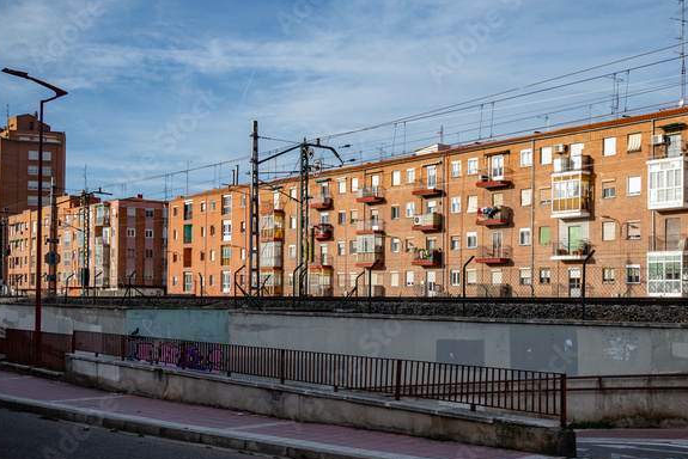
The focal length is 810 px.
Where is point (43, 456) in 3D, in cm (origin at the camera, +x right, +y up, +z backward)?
(-433, -328, -1226)

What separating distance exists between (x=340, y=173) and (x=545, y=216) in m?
25.3

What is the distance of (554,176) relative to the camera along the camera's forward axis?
56856 mm

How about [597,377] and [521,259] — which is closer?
[597,377]

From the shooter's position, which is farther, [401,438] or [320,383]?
[320,383]

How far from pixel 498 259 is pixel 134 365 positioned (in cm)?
4438

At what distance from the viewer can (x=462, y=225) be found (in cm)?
6560

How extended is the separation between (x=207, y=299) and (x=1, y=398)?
71.6 feet

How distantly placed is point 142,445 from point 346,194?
64.4 metres

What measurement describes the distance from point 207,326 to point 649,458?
24.7m

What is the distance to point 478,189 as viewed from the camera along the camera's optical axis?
6441cm

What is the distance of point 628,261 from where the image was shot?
5334cm

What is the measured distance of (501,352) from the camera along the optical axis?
2093 centimetres

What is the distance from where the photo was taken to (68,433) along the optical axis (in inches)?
596

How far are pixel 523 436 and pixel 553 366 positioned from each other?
7.79 meters

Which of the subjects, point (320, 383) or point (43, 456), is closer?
point (43, 456)

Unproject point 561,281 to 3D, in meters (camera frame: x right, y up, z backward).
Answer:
(15.45, -3.71, -56.30)

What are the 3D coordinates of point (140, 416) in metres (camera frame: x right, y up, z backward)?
(-3.91, -3.62, -16.17)

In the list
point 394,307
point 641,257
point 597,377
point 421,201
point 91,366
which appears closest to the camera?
point 597,377

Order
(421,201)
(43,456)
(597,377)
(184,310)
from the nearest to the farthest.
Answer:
(43,456)
(597,377)
(184,310)
(421,201)

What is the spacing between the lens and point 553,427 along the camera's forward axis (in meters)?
11.8

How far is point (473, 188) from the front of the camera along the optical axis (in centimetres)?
6488

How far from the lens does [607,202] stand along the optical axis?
5438 cm
